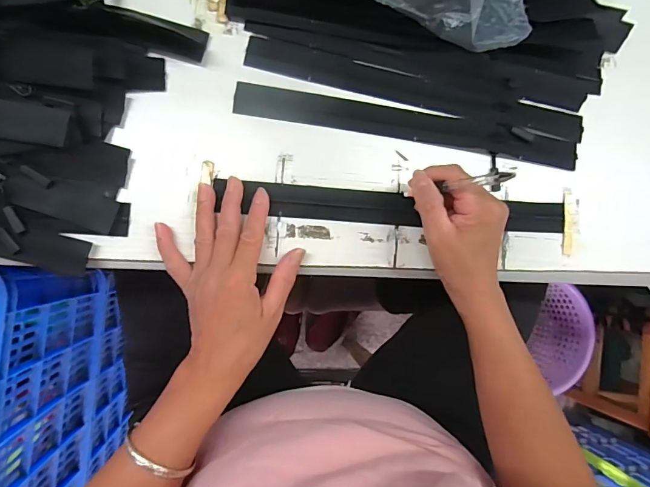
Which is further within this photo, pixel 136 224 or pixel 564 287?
pixel 564 287

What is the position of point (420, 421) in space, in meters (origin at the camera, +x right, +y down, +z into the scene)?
(0.104, 0.192, 0.454)

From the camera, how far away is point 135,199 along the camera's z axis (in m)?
0.37

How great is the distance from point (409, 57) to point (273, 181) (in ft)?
0.61

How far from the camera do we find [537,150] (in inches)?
16.33

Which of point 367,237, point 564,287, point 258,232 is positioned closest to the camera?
point 258,232

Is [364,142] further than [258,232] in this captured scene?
Yes

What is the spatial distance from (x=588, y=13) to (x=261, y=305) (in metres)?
0.44

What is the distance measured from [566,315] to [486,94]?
2.438ft

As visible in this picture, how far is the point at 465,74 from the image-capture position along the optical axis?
1.330 ft

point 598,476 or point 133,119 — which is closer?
point 133,119

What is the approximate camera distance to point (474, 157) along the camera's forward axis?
1.354 feet

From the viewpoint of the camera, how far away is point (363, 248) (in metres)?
0.40

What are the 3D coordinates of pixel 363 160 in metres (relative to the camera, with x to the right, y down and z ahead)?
(0.037, -0.082, 0.398)

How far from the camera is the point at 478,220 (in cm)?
33.5

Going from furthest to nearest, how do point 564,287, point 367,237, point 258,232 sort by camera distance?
point 564,287 > point 367,237 > point 258,232

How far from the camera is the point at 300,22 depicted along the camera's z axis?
390mm

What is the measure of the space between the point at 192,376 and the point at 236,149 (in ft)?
0.67

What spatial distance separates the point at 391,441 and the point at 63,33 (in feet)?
1.39

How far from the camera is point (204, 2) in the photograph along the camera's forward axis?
381 millimetres

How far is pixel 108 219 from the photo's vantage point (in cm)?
36.0

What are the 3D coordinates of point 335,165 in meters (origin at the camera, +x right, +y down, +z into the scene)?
(0.011, -0.076, 0.393)

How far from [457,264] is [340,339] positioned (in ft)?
2.68
